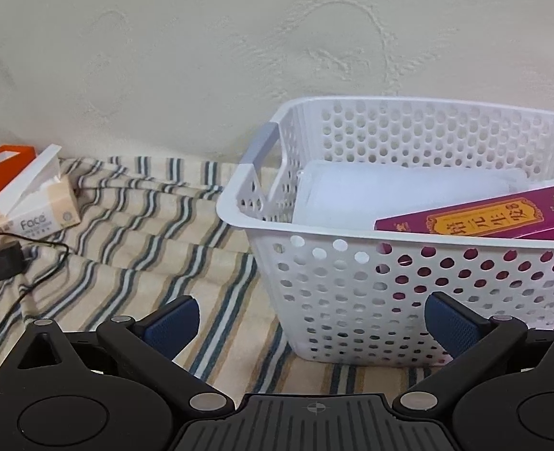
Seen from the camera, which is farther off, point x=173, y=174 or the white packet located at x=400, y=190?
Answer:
Point x=173, y=174 is more distant.
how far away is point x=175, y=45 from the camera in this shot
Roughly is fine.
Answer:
47 centimeters or so.
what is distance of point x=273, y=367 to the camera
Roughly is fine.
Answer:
Roughly 29 centimeters from the viewpoint.
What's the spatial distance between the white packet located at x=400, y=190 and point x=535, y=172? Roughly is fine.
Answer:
That's roughly 18 centimeters.
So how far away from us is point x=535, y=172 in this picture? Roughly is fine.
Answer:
Around 31 centimeters.
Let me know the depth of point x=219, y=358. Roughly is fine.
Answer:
The depth is 30 centimeters.
